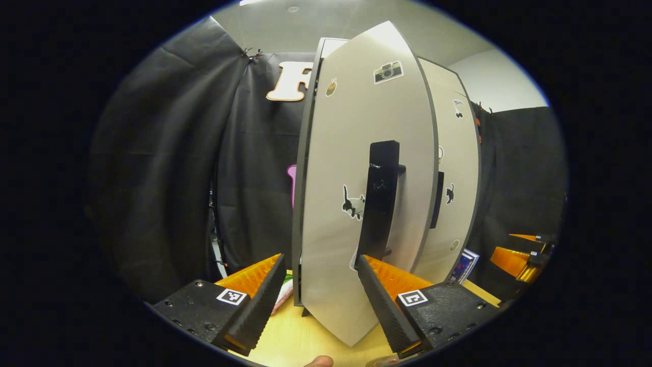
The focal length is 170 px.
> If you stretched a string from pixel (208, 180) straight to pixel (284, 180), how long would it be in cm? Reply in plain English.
The direct distance between pixel (208, 180) and pixel (284, 180) works out to 34.4 centimeters.
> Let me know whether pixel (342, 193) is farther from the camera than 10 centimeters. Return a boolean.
True
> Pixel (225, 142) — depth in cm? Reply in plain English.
The distance between the lens and pixel (225, 142) is 60.4 centimeters.
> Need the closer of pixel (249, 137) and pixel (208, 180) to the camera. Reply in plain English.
Between pixel (249, 137) and pixel (208, 180), the one more in the foreground is pixel (208, 180).
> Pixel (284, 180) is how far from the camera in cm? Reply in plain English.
From where the picture was taken, pixel (284, 180) is about 71.9 centimeters away.
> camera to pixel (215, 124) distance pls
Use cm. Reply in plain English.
The distance between the lens and pixel (215, 124) is 51.7 centimeters.
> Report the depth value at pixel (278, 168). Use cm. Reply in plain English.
From the viewpoint of this photo, pixel (278, 168) is 70.9 centimeters away.
